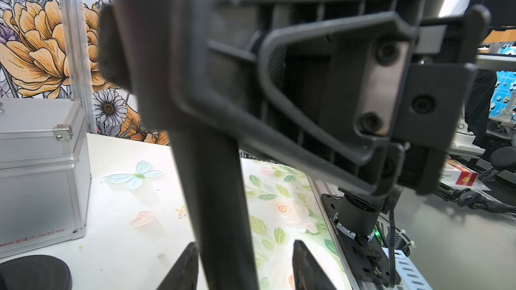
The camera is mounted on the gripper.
(1) Are my finger tips less than 0.2 m off from the silver first-aid case @ (27,153)? Reply YES or NO.
Solution: NO
